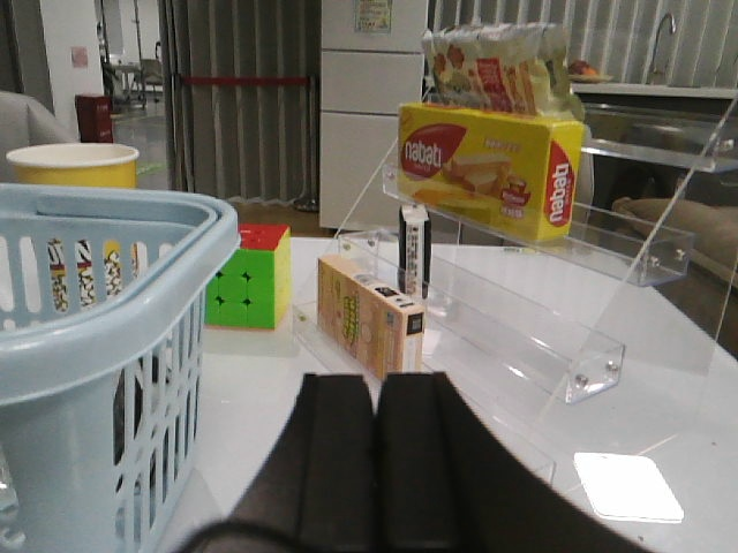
Comparing the spot at pixel <557, 80> with the spot at pixel <296, 315>, the nearer to the camera is the spot at pixel <557, 80>.
Of the spot at pixel <423, 368> and the spot at pixel <151, 445>, the camera is closer to the spot at pixel <151, 445>.
Given the spot at pixel <234, 217> and the spot at pixel <299, 452>, the farther one from the lens is the spot at pixel <234, 217>.
In the real scene, the spot at pixel <234, 217> and the spot at pixel <557, 80> are separated by 29.9 cm, point to point.
The actual distance between the spot at pixel <423, 368> and the spot at pixel <296, 315> is close to 15.2 cm.
The actual distance between the spot at pixel <299, 452> and the spot at pixel <401, 429> is close to 1.8 cm.
The image puts the spot at pixel <401, 429> at a depth of 9.6 cm.
